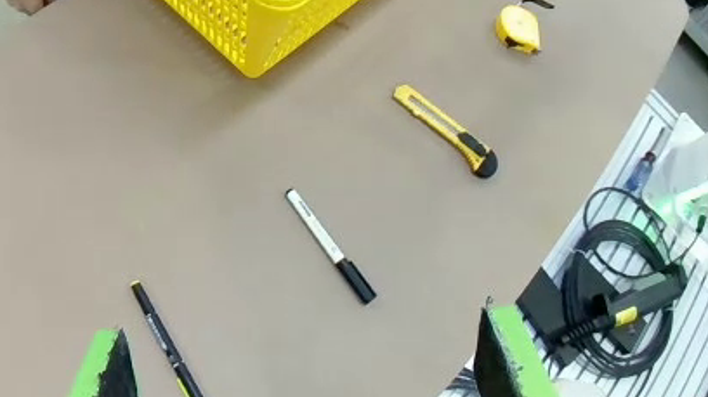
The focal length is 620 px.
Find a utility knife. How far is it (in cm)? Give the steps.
Position in the image: (446, 132)
Opposite edges: (401, 85), (494, 173)
Size in the image = sqrt((494 - 401)^2 + (173 - 85)^2) = 128 px
Physical size: about 14.8 cm
Distance from the camera = focal length * physical size / size in the image = 620 * 14.8 / 128 = 71.7 cm
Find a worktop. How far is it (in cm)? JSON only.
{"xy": [54, 169], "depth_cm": 60.6}
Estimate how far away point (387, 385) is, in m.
0.575
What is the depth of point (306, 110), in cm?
68.2
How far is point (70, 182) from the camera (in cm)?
60.4
